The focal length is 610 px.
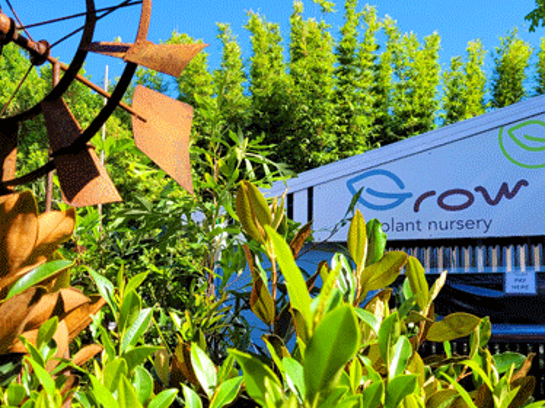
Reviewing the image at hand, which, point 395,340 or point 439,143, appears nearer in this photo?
point 395,340

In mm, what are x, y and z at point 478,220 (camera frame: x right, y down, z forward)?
(1807, 155, 5508)

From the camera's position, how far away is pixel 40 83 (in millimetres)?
16054

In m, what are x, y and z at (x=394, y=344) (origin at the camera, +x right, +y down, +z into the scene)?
(0.09, 0.10, 0.45)

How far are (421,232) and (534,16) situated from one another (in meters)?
5.47

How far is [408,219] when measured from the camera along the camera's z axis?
222 inches

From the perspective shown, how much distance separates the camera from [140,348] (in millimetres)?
417

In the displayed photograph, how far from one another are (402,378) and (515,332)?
5805 millimetres

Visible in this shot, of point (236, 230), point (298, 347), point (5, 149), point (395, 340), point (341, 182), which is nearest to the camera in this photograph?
point (298, 347)

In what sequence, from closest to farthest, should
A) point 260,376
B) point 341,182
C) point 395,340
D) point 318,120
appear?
1. point 260,376
2. point 395,340
3. point 341,182
4. point 318,120

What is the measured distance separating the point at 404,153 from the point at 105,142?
4.50 m

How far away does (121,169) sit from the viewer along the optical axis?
1181 centimetres

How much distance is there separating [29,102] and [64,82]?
606 inches

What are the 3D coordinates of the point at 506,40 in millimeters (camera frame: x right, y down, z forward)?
(6955, -4864, 19145)

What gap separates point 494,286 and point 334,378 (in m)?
6.18

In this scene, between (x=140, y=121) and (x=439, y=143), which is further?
(x=439, y=143)

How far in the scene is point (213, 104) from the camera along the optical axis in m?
1.99

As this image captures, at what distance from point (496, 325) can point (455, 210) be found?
132cm

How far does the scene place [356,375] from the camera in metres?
0.38

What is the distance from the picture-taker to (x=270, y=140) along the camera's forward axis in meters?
16.6

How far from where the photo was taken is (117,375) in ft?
1.12

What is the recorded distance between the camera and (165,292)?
181 cm

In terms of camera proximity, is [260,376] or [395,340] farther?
[395,340]
